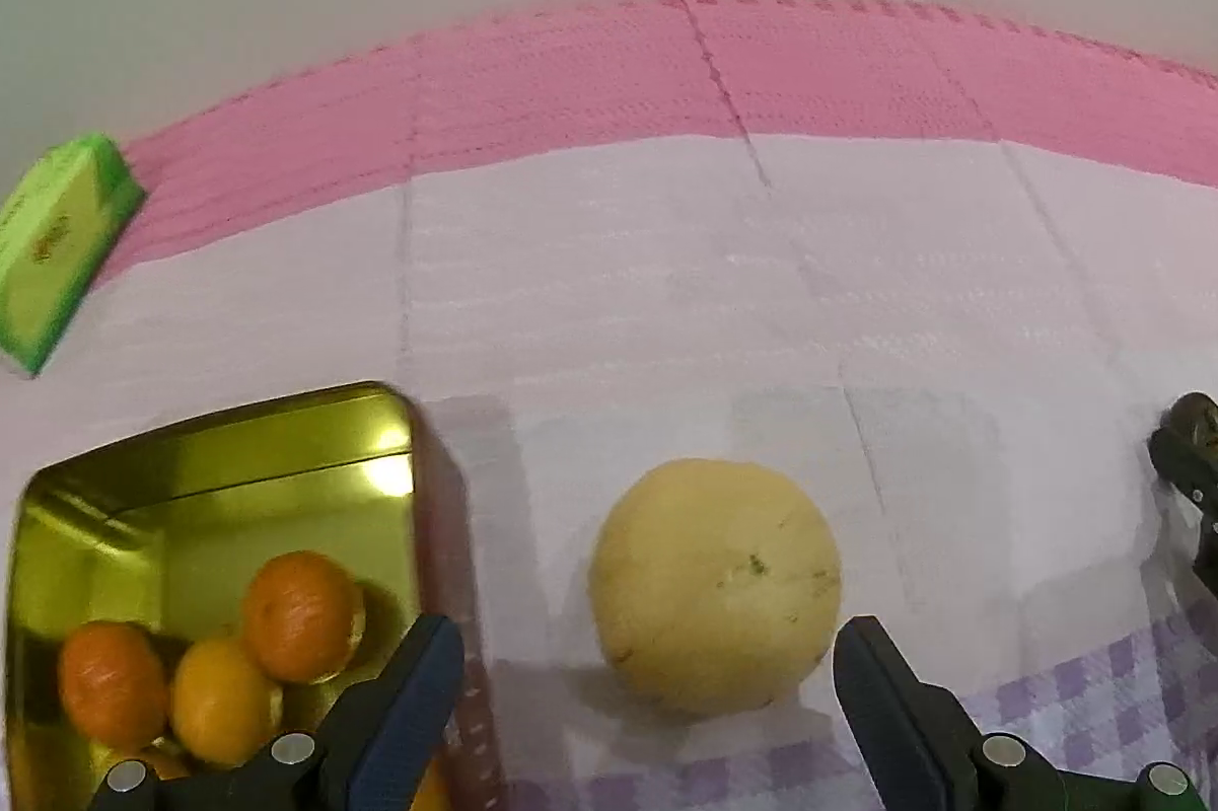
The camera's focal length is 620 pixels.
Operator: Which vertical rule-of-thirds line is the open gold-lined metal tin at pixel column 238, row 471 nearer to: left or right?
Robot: Left.
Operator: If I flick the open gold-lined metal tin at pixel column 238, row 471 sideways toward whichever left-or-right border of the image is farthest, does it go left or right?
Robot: Right.
